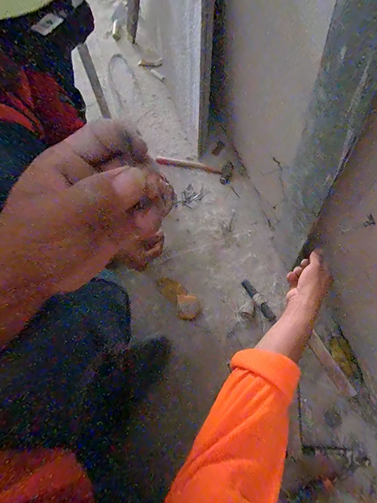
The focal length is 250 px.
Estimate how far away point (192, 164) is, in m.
0.893
